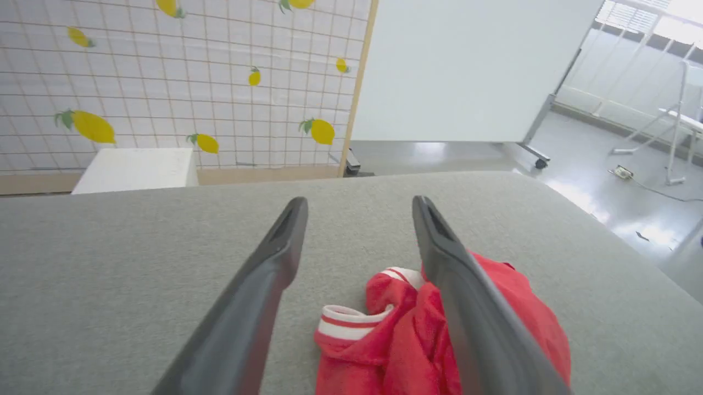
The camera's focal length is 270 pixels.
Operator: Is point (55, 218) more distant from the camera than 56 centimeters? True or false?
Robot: false
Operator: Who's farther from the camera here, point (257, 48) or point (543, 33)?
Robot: point (543, 33)
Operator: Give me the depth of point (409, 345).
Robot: 15.8 centimeters
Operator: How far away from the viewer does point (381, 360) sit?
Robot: 16.8 centimeters
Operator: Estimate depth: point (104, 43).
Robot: 55.8 centimeters
